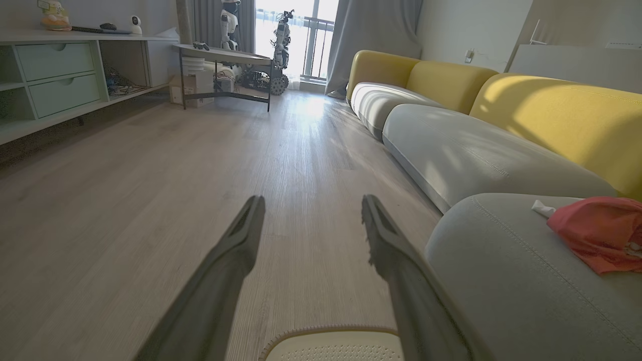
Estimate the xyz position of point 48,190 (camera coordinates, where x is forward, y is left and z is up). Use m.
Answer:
(0.885, 1.015, -0.065)

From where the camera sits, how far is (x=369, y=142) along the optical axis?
1.95m

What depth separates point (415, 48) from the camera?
11.278 feet

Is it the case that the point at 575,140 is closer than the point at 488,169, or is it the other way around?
the point at 488,169

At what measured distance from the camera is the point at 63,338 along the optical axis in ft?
1.56

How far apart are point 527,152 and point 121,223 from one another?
149.5 centimetres

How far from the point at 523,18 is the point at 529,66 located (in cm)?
41.9

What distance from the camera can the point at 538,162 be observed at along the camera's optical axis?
85.7 cm

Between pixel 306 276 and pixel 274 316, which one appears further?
pixel 306 276

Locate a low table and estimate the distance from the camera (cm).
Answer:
[225,55], 192.1 cm

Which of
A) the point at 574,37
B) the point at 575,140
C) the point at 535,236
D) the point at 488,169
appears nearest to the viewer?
the point at 535,236

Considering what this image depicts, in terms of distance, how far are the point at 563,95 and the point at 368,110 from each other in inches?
49.60

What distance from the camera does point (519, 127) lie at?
1.33m

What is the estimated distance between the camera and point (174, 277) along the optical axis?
2.130ft

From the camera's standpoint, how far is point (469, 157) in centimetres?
94.0

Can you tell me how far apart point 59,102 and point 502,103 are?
7.746ft

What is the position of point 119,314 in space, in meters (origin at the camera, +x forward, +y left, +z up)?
(0.541, 0.452, -0.320)

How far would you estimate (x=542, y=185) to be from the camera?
78.2 centimetres
